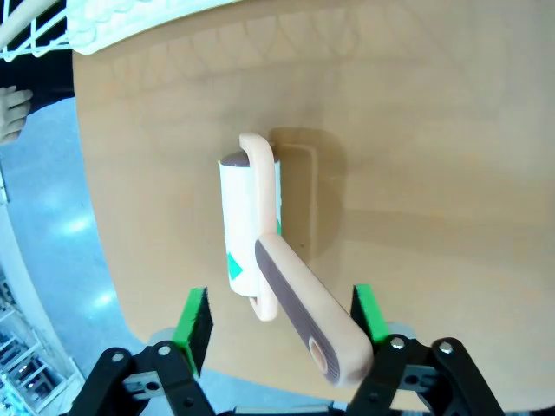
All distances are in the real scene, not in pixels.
Between point (350, 185) and point (178, 364), the distance is 17.1 cm.
Between point (258, 195) and point (107, 277), the distance is 179.8 cm.
Between point (68, 165) and point (236, 17), the distance is 169.7 cm.
From the viewpoint of this photo, point (107, 277) is 164.0 cm away.
Of the pair point (236, 17) and point (93, 70), the one farther out is point (93, 70).
In camera coordinates, point (68, 165) has a depth of 146.6 cm.
Point (350, 185) is at a depth of 22.0 cm.
